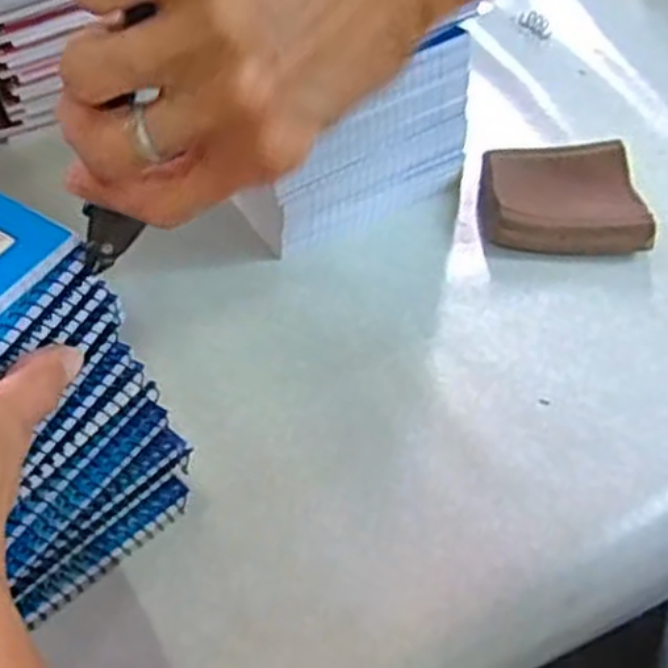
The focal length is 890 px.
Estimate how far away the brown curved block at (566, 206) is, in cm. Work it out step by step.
Opposite edges: (478, 228), (652, 214)
Actual size ≈ 10.5 cm
Apparent size = √((652 - 478)² + (228 - 214)²) = 175 px
Distance = focal length · actual size / apparent size = 890 · 10.5 / 175 = 53.4 cm
